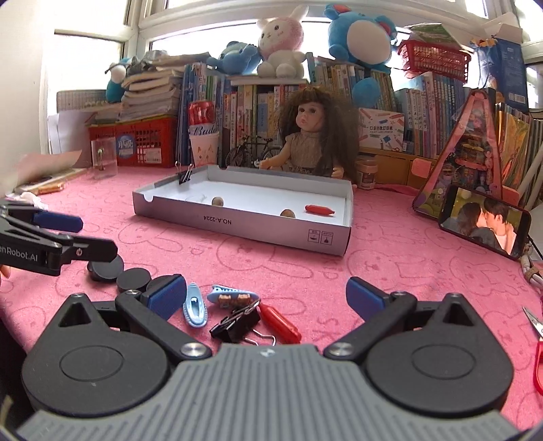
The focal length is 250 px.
Relative to the camera, the point at x=234, y=192 sits at a depth of 18.2 inches.
The range offset of the point at x=410, y=151 beyond the point at x=274, y=321 is 14.8 inches.
In camera coordinates, the point at x=107, y=99 has a depth of 27.3 inches.
